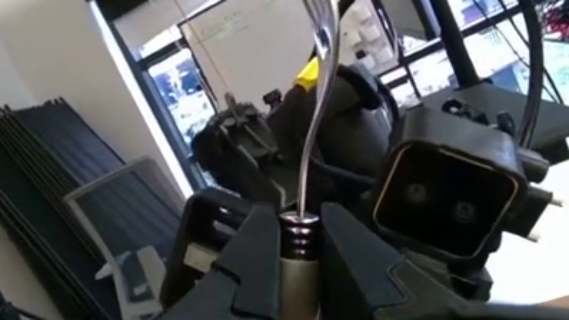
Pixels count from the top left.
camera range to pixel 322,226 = 0.09 meters
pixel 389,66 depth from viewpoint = 2.95 meters
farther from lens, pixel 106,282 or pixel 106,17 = pixel 106,17
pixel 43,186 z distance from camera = 2.68 meters
